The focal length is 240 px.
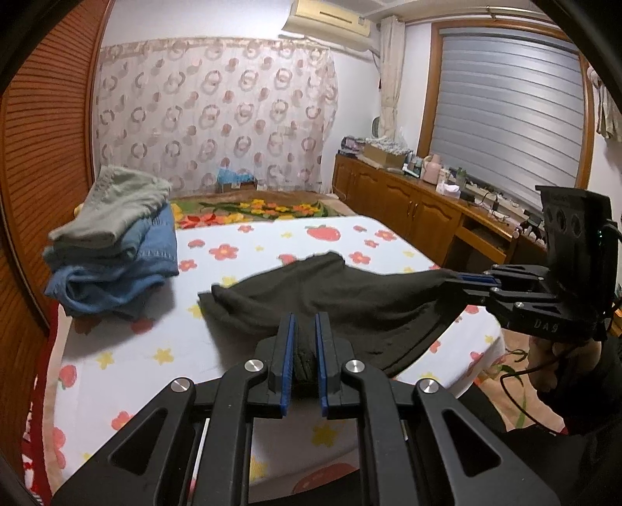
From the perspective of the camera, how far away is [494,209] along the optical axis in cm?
127.5

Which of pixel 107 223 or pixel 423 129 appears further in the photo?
pixel 423 129

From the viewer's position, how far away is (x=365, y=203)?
203.0 cm

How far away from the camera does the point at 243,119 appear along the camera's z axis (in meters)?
1.80

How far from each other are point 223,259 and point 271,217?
0.90m

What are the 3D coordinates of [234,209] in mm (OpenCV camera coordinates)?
(-395, -288, 1292)

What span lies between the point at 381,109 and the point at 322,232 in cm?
216.0

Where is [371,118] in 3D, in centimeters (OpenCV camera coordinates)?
(71.3, -154.2, 220.4)

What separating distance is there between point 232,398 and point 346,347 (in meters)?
0.05

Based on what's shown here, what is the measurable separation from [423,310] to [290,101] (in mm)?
2244

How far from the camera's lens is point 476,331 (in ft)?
1.04

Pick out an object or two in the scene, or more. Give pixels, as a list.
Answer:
- dark pants (331, 296)

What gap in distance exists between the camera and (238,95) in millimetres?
1657

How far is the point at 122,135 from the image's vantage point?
139.8 cm

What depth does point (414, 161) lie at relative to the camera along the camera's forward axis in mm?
1822

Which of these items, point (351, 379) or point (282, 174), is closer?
point (351, 379)

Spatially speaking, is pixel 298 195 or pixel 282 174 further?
pixel 282 174

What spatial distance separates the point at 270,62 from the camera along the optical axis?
1570 millimetres
